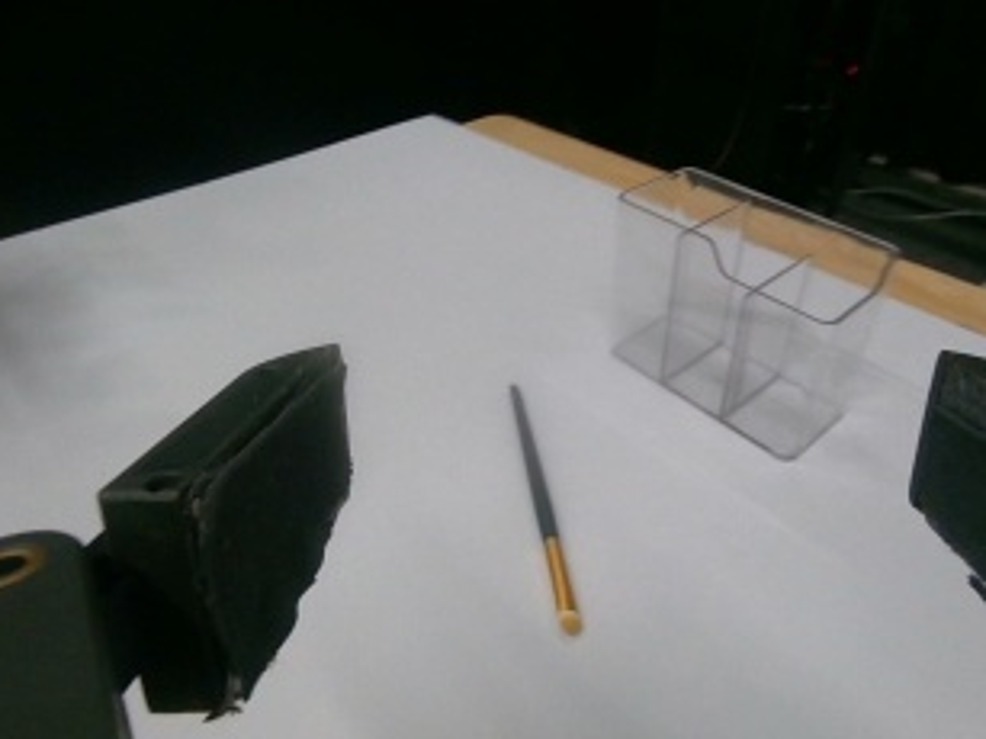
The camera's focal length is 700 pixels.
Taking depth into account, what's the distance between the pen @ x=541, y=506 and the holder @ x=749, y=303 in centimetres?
~13.4 cm.

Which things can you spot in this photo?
A slim brush, a clear divided organizer, a white-covered table and two dark gripper fingers.

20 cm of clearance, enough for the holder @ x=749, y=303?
Yes.

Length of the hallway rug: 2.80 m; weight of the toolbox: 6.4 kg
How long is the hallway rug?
2.80 m

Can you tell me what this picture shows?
A gripper's two dark fingers reach over a white tabletop where a slim brush lies near a clear organizer with compartments, against a dark background.

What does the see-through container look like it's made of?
Clear plastic

